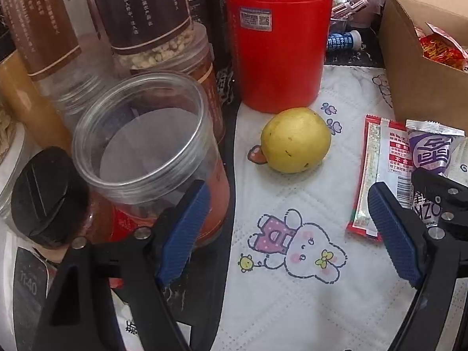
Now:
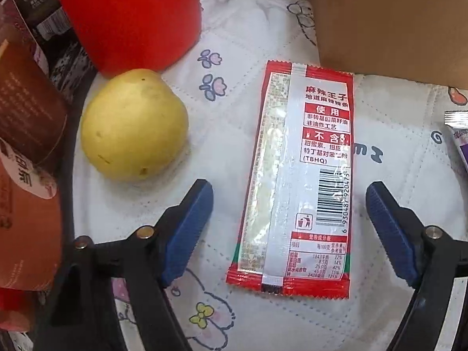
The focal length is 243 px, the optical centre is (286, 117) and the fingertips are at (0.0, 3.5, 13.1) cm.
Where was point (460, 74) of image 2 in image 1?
out of view
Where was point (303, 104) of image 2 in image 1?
[388, 142]
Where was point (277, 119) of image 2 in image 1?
[375, 148]
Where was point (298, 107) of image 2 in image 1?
[386, 143]
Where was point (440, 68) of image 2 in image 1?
out of view
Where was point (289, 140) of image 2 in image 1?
[382, 160]
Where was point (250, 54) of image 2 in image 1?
[353, 109]
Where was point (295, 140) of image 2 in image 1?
[385, 160]
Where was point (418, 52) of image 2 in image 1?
[454, 115]
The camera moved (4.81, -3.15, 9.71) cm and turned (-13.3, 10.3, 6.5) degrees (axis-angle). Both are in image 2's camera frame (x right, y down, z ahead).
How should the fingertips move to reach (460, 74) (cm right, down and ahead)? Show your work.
In image 1: out of view, so can't triangulate
Depth by eye ≈ 15.8 cm
Right of the camera ≈ 14.1 cm
Down from the camera ≈ -3.5 cm
Offset = (right, down, depth) - fingertips = (14.1, -3.5, 15.8) - (0.0, 3.5, 13.1) = (14.1, -7.0, 2.7) cm
Would the fingertips close on that exact spot? no
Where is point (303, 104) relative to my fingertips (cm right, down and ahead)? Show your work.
In image 1: (388, 142)
Lens distortion: too large to triangulate
Depth by eye ≈ 14.1 cm
Right of the camera = (x - centre x) × depth / focal length = (303 - 286) × 14.1 / 243 = 1.0 cm
Down from the camera = (y - centre y) × depth / focal length = (104 - 117) × 14.1 / 243 = -0.8 cm
Offset = (right, down, depth) - fingertips = (1.0, -0.8, 14.1) - (0.0, 3.5, 13.1) = (1.0, -4.3, 1.0) cm
Would the fingertips close on that exact spot? no
